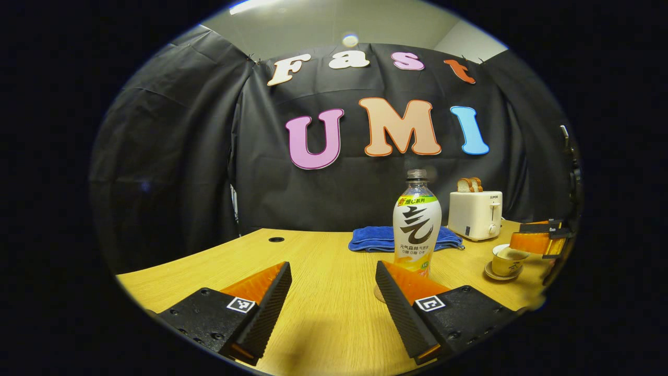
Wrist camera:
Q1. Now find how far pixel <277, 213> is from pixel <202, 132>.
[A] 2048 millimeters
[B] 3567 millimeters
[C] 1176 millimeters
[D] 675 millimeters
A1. [D] 675 millimeters

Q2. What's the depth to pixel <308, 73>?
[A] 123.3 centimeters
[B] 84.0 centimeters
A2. [B] 84.0 centimeters

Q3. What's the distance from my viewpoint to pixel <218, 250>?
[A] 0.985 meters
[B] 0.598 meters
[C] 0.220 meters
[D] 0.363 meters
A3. [D] 0.363 meters

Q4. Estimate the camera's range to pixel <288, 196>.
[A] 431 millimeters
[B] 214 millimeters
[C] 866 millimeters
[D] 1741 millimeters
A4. [C] 866 millimeters

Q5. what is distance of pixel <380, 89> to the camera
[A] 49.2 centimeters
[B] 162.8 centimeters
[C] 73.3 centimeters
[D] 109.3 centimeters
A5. [C] 73.3 centimeters

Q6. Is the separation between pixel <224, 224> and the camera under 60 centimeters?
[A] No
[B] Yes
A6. [A] No

